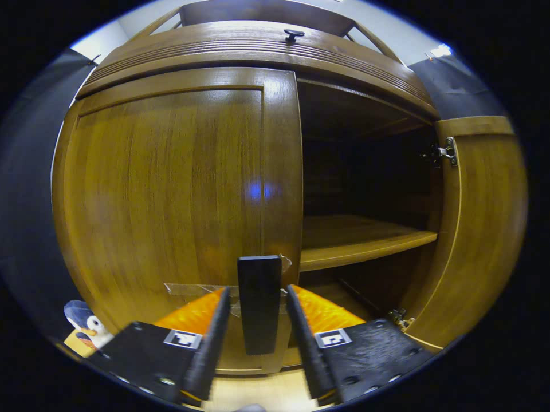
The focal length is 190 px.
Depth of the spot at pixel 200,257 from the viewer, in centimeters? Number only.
14
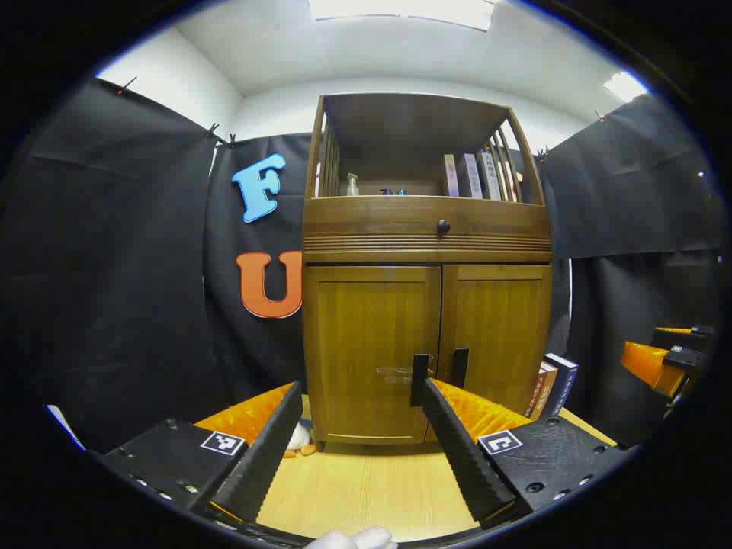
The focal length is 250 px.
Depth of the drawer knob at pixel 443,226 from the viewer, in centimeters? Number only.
44
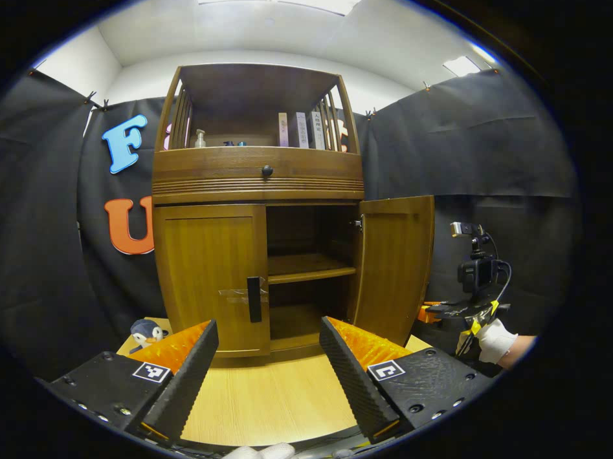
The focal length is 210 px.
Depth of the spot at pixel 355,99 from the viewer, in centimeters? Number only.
119
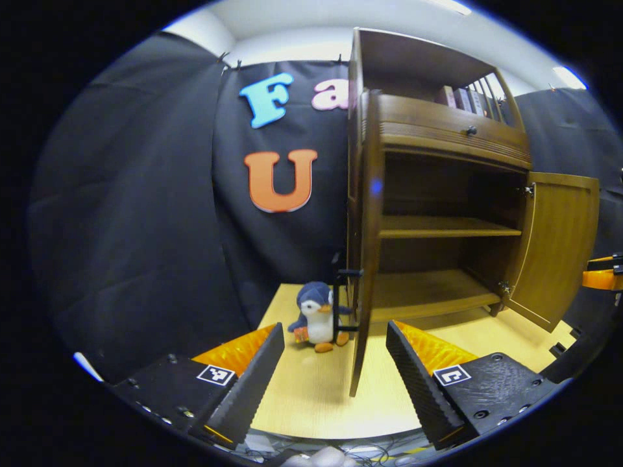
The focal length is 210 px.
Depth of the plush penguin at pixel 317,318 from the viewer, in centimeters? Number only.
47
